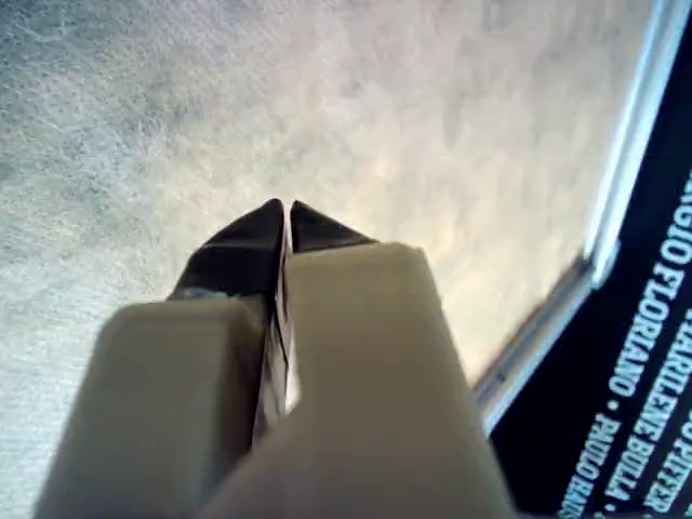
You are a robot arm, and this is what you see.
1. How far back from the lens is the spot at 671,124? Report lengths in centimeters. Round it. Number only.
51
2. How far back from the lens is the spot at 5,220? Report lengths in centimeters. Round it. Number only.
12
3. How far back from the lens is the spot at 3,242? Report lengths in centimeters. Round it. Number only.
12
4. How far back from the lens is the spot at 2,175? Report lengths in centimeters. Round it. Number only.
12
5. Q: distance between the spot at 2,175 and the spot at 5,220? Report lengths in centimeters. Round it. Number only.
1
